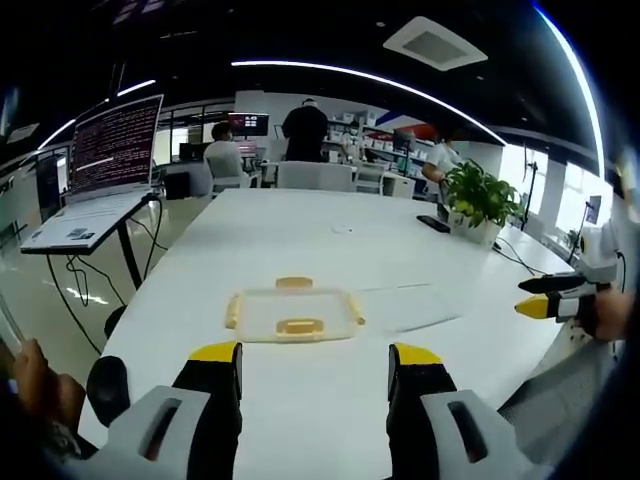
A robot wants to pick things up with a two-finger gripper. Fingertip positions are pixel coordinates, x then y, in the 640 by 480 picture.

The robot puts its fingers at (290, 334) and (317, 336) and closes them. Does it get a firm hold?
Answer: No

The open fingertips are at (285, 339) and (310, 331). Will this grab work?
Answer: No

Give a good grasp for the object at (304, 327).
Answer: [[270, 333], [327, 336]]

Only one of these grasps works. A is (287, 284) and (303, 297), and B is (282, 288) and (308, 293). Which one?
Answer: A

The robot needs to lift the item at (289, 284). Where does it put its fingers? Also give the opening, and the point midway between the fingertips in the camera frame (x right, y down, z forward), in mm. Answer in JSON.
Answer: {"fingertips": [[267, 288], [319, 293]], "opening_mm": 88, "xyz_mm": [-39, 73, 348]}

